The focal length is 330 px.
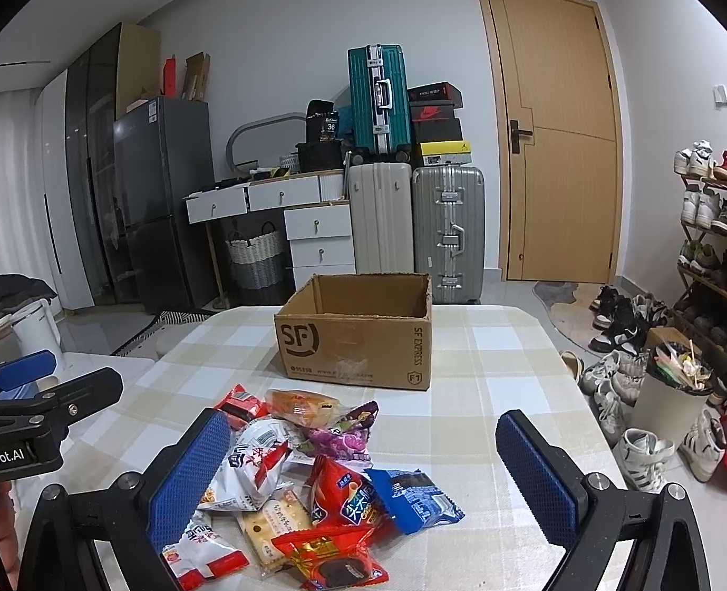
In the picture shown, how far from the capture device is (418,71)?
5.876 ft

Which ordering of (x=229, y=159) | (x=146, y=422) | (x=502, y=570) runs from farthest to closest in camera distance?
(x=229, y=159) > (x=146, y=422) > (x=502, y=570)

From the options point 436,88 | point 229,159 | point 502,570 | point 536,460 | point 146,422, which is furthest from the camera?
point 229,159

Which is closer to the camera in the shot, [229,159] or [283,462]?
[283,462]

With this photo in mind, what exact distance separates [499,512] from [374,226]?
156.2 centimetres

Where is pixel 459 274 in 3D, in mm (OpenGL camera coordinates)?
(516, 118, -1692)

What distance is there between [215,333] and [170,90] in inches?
93.95

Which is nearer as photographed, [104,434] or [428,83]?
[104,434]

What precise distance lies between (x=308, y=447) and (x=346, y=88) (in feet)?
7.333

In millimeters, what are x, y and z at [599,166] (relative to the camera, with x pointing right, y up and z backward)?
(1748, 1009, -1801)

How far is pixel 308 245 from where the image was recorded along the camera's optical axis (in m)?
1.794

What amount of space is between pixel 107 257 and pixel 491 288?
3.047m

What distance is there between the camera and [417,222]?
1630 millimetres

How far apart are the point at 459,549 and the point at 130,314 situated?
2777 millimetres

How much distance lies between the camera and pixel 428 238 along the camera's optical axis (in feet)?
5.391

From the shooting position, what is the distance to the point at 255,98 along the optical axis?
1968mm

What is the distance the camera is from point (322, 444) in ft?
0.897

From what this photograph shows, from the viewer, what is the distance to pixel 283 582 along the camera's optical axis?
0.175m

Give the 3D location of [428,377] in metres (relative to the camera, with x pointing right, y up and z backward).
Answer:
(0.084, -0.104, -0.401)

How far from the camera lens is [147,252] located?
1.966 metres

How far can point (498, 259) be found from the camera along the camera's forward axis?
2192 millimetres

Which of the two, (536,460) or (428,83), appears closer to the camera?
(536,460)

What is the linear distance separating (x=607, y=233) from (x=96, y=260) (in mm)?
4270
